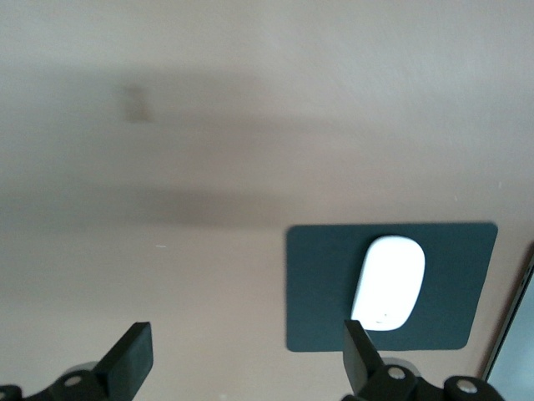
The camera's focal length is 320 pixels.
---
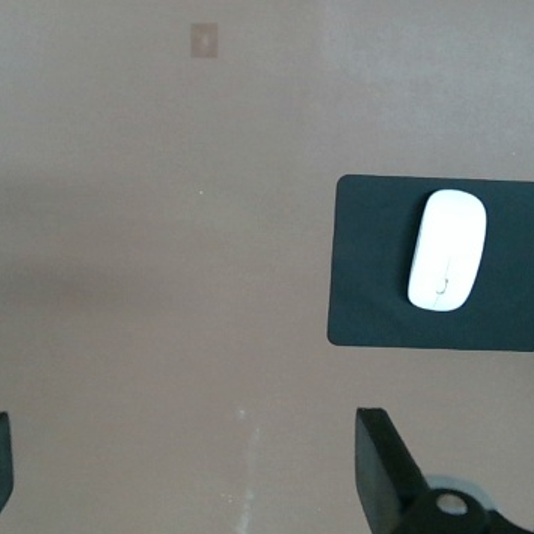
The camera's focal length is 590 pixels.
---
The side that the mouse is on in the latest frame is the right.
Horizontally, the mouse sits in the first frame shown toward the right.
